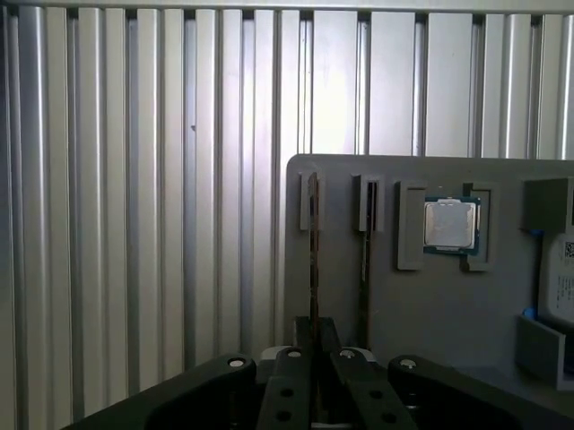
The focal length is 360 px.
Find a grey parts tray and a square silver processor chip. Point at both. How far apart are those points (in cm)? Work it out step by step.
Grey parts tray: at (447, 309), depth ~ 24.1 cm
Square silver processor chip: at (451, 219), depth ~ 22.9 cm
Offset across the image ~ 6.2 cm
Depth offset = 24.1 - 22.9 = 1.2 cm
Total distance = sqrt(offset across the image**2 + depth offset**2) = sqrt(6.2**2 + 1.2**2) = 6.3 cm
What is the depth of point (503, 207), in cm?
23.7
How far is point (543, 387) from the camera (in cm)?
24.4
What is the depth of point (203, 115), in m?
0.241
